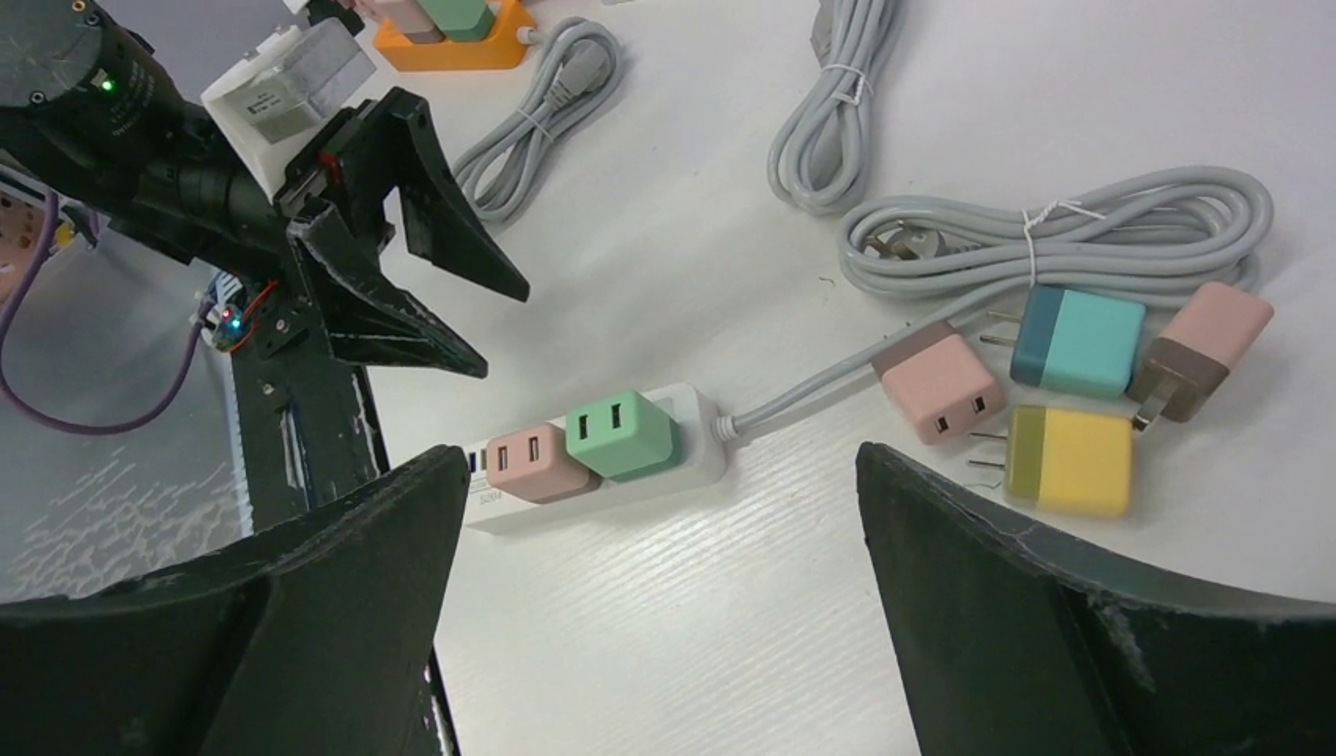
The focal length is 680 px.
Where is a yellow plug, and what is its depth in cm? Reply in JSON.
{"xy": [1068, 444], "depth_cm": 28.0}
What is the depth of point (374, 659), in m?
0.102
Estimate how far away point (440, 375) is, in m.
0.476
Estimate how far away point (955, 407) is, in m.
0.302
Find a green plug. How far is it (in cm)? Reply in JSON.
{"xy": [624, 441], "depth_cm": 31.1}
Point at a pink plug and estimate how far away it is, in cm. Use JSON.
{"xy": [1199, 347], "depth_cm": 26.1}
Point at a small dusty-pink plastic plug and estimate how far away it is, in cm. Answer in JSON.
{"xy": [939, 381], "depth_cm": 30.7}
